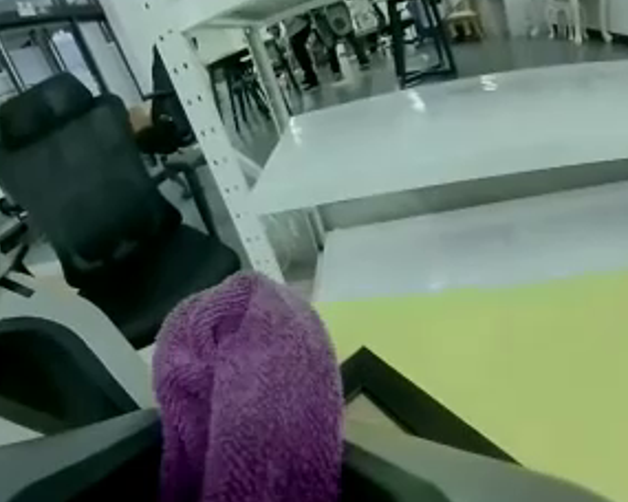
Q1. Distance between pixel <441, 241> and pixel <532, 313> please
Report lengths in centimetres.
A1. 104.7

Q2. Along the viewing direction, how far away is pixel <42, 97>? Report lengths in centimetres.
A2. 83.3

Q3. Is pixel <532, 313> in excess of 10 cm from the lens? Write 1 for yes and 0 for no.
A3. 1

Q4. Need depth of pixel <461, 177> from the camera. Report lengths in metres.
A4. 0.577

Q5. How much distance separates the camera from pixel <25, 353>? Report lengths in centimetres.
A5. 9.9

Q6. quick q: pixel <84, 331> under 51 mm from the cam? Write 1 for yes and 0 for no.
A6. 0

